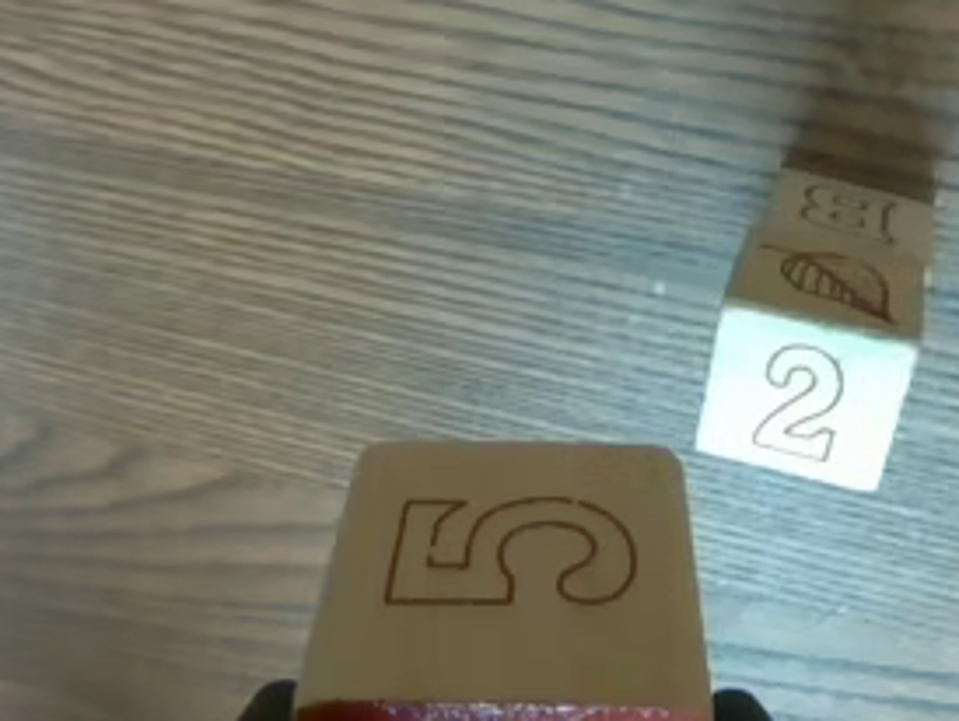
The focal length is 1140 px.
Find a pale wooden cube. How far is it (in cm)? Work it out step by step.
Pixel: (505, 684)
Endpoints: (299, 696), (708, 696)
Size in pixels = 708 - 299 = 409 px
Physical size ≈ 2.8 cm
Depth = focal length · physical size / size in pixels = 1140 · 2.8 / 409 = 7.8 cm
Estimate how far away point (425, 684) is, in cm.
7.9
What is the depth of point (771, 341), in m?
0.173
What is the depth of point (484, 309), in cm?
25.9
